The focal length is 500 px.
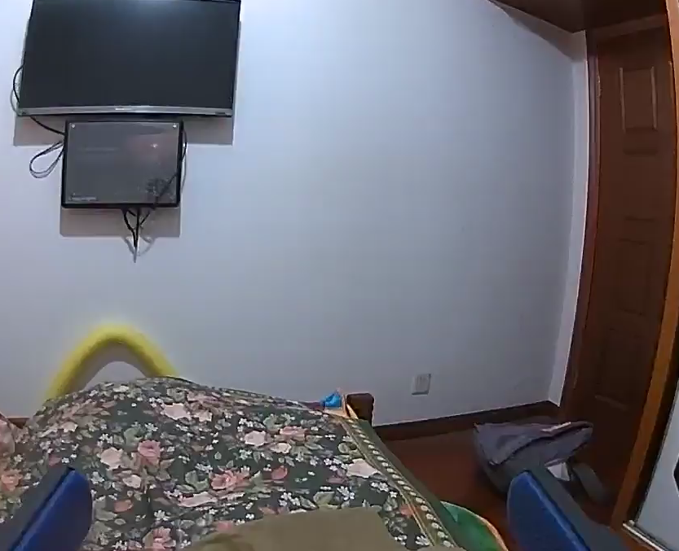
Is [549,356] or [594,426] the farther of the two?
[549,356]

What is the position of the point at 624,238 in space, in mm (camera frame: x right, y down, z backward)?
(1320, -203, -2052)

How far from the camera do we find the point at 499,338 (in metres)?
2.277

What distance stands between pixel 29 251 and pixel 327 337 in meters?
1.137

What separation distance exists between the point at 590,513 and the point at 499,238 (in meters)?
1.235

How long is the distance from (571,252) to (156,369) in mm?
2017

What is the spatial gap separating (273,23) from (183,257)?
36.07 inches

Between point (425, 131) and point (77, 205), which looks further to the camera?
point (425, 131)

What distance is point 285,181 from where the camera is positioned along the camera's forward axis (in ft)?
5.786

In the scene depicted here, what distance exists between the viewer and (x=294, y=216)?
1.795 metres

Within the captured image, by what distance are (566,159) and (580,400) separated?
1207 mm

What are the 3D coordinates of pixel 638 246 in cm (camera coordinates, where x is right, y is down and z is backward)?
(135.3, -16.5, -197.9)

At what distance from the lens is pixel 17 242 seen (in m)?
1.414

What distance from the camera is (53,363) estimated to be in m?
1.505

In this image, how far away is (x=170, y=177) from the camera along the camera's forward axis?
1529 mm

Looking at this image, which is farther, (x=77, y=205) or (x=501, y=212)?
(x=501, y=212)

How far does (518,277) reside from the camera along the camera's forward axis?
227.1cm

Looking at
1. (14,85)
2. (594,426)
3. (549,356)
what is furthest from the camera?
(549,356)

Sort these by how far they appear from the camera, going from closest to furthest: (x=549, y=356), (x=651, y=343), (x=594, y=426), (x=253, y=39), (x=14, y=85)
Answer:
(x=14, y=85), (x=253, y=39), (x=651, y=343), (x=594, y=426), (x=549, y=356)

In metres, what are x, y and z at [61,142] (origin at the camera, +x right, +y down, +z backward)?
(-0.903, -0.464, -1.439)

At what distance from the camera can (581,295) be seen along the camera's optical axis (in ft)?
7.549

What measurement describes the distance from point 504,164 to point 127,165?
1567mm

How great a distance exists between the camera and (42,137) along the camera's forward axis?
140.7cm
